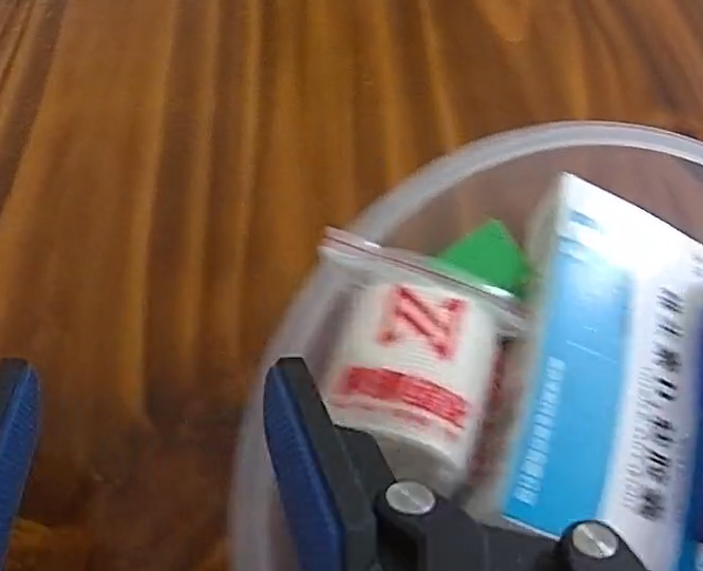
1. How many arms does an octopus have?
An octopus has eight arms.
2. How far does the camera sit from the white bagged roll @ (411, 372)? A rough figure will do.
14 centimeters.
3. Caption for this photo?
Gripper over a tub of supplies
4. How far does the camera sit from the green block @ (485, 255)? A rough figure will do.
18 centimeters.
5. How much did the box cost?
The photo doesn't show what the box cost, so I can't tell.
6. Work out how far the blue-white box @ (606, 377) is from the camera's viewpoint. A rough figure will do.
16 centimeters.
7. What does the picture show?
A gripper with blue-lined fingers reaches over a clear round container holding a blue and white box, a white roll in a bag and something green, on a wooden surface.
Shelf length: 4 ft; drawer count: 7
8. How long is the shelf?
The shelf is 4 ft long.
